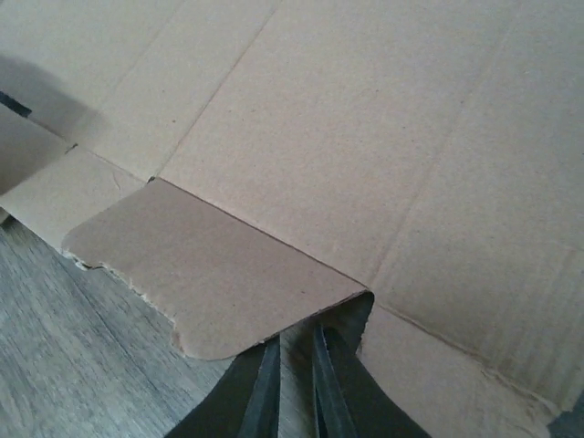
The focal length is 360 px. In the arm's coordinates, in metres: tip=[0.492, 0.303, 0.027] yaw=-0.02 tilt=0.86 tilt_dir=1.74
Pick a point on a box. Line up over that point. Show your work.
Box: at (331, 151)
Going straight down, the gripper lands at: (302, 349)
Offset right in the image: about 0.011 m
Offset up in the image: about 0.062 m
Image right, in the arm's axes = (cos(yaw), sin(yaw)) = (cos(-0.02), sin(-0.02)) = (1.000, -0.020)
Image up, in the arm's axes = (-sin(yaw), cos(yaw)) = (0.020, 1.000)
Move = offset right * image right + offset up * image up = 0.011 * (1.000, -0.020) + 0.062 * (0.020, 1.000) = (0.012, 0.062) m
New position = tip + move = (0.492, 0.303) + (0.012, 0.062) = (0.504, 0.365) m
Length of the move = sqrt(0.012^2 + 0.062^2) = 0.063 m
Lined up before moving (within 0.02 m)? 0.063 >= 0.02, so no
